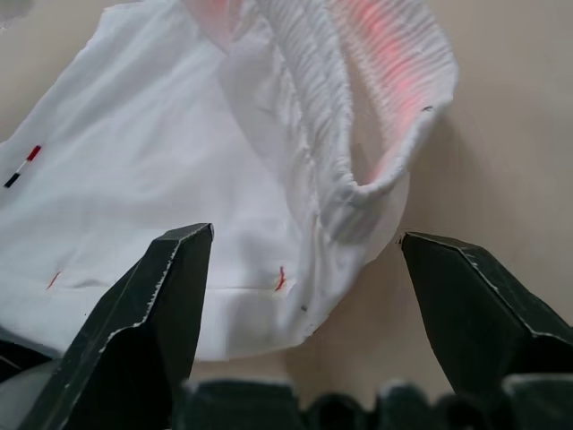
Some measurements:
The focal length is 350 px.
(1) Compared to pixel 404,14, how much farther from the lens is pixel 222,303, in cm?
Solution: 2.1
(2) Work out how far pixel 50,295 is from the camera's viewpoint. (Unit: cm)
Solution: 16.0
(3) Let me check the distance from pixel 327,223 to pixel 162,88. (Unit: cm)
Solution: 19.4
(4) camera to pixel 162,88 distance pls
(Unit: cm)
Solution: 23.2
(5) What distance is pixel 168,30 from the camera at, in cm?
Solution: 24.8
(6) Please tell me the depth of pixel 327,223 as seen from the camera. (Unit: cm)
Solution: 8.2
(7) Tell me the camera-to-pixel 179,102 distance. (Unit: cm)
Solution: 21.8
